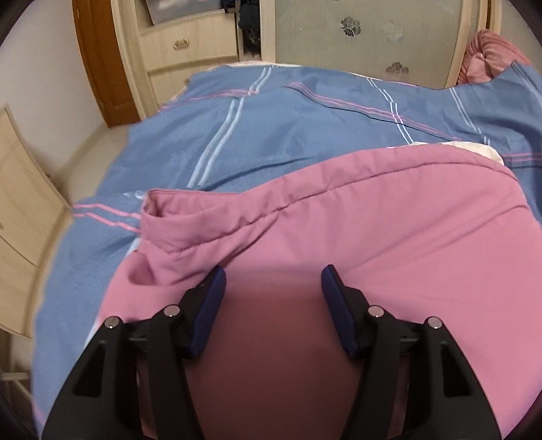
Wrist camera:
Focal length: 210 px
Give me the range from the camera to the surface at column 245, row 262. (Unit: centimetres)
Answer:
~13.6 centimetres
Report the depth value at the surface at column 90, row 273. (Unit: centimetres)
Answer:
~15.5 centimetres
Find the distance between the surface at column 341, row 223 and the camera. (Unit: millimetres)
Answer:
~146 millimetres
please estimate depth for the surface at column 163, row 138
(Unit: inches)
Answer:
~12.0 inches
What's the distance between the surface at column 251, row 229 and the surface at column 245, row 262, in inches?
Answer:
~0.8 inches
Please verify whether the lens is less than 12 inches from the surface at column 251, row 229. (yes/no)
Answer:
yes
